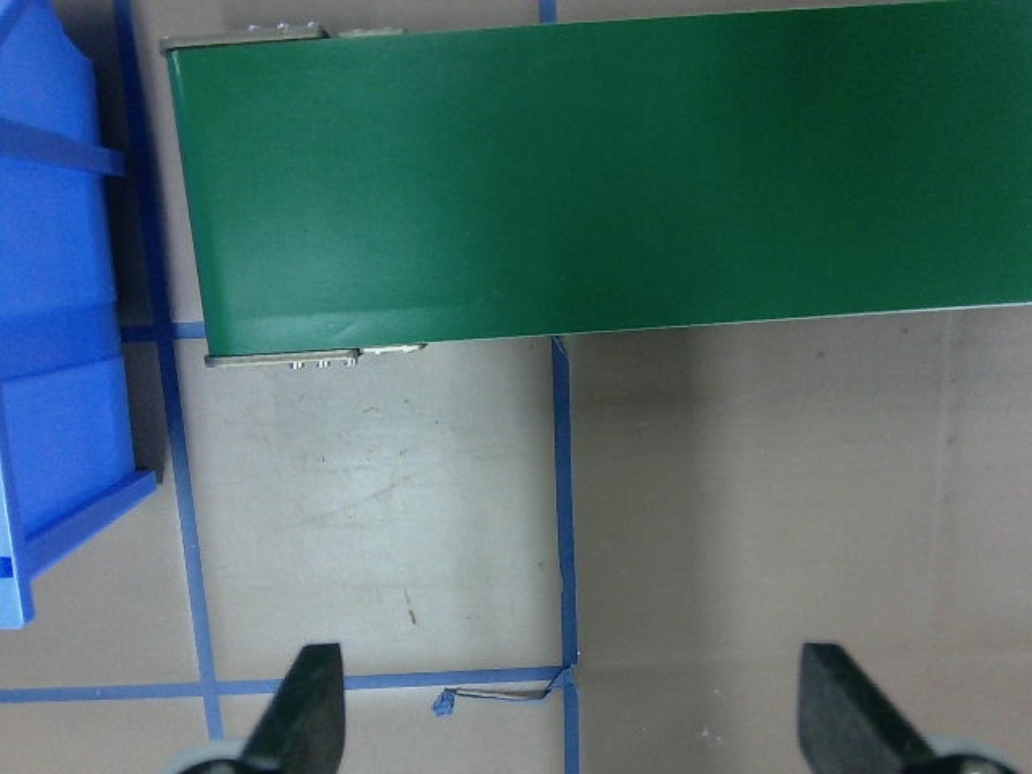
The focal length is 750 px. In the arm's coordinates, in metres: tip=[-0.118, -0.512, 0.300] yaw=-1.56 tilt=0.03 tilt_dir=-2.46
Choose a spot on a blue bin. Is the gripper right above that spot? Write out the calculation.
Blue bin: at (70, 476)
Going straight down, the gripper lands at: (535, 416)
Error right in the image ≈ -0.247 m
Error up in the image ≈ -0.015 m
Image right, in the arm's axes = (cos(yaw), sin(yaw)) = (cos(-1.56), sin(-1.56)) = (0.011, -1.000)
Image up, in the arm's axes = (-sin(yaw), cos(yaw)) = (1.000, 0.011)
Move = error right × image right + error up × image up = -0.247 × (0.011, -1.000) + (-0.015) × (1.000, 0.011) = (-0.018, 0.247) m
Goal = tip + move = (-0.118, -0.512) + (-0.018, 0.247) = (-0.136, -0.265) m
Distance to move = √((-0.018)² + 0.247²) = 0.248 m
Lined up (within 0.02 m)? 0.248 ≥ 0.02, so no
